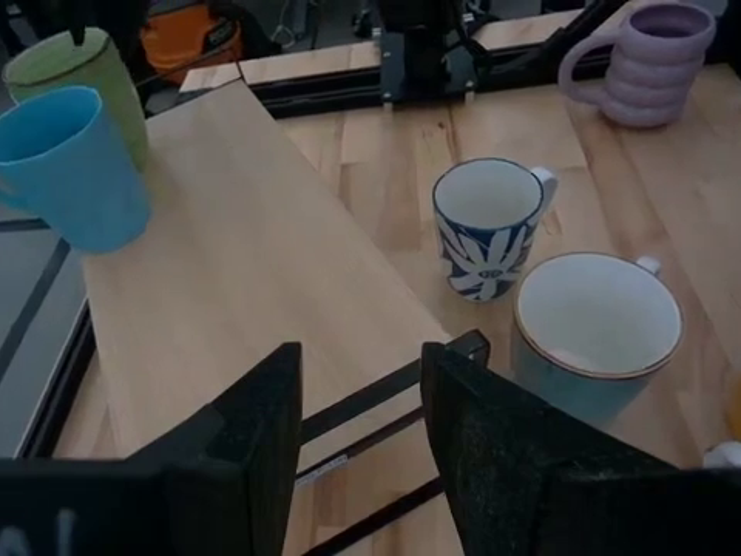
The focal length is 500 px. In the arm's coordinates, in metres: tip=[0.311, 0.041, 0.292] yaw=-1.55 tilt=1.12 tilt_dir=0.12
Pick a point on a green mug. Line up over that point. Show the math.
Green mug: pixel (82, 74)
Going straight down, the gripper lands: below the image
Error right in the image ≈ -0.204 m
Error up in the image ≈ 0.311 m
Image right, in the arm's axes = (cos(yaw), sin(yaw)) = (cos(-1.55), sin(-1.55)) = (0.021, -1.000)
Image up, in the arm's axes = (-sin(yaw), cos(yaw)) = (1.000, 0.021)
Move = error right * image right + error up * image up = -0.204 * (0.021, -1.000) + 0.311 * (1.000, 0.021) = (0.307, 0.211) m
Target = tip + move = (0.311, 0.041) + (0.307, 0.211) = (0.618, 0.252) m
Length of the move = sqrt(0.307^2 + 0.211^2) = 0.373 m
Lined up before the move (within 0.02 m)? 0.373 >= 0.02, so no
